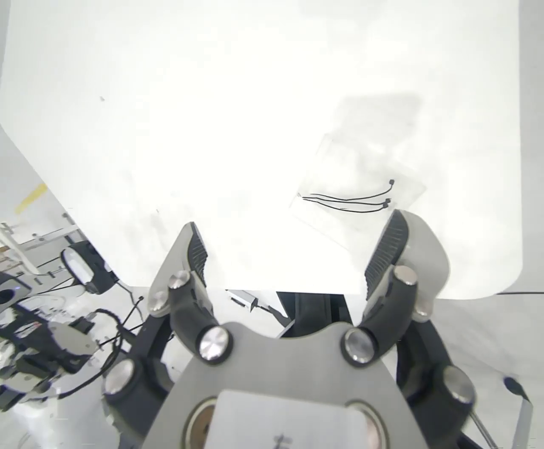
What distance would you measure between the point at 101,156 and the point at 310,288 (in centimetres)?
48.1

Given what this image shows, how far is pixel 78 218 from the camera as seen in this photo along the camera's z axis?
58.1cm

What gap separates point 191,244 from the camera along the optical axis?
9.9cm

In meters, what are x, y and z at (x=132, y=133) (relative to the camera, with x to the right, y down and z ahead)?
(-0.262, -0.128, 0.319)

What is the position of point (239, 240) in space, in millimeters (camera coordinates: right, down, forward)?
(-83, 53, 325)

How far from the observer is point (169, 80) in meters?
0.246

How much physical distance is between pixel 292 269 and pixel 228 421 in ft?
0.863

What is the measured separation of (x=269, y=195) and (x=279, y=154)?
0.058 m

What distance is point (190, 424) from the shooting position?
0.146 feet

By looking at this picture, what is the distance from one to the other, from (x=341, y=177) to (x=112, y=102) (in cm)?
38.2

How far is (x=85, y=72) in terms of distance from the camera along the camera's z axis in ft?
0.989

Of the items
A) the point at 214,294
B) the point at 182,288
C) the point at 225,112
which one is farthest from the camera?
the point at 214,294

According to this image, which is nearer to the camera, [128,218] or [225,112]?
[225,112]

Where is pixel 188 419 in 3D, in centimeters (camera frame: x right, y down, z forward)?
(-2.4, 5.0, 4.5)

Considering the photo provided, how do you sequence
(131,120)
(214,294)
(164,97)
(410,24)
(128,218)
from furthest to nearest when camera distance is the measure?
(214,294)
(128,218)
(131,120)
(164,97)
(410,24)

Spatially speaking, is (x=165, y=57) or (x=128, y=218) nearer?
(x=165, y=57)

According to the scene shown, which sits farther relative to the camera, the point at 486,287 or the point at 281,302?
the point at 281,302

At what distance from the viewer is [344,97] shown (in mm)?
176

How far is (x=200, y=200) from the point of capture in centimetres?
32.1

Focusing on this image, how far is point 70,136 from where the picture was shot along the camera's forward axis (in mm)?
401

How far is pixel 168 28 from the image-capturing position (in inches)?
8.56

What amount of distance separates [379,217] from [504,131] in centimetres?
11.3

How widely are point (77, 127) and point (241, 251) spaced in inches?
16.18
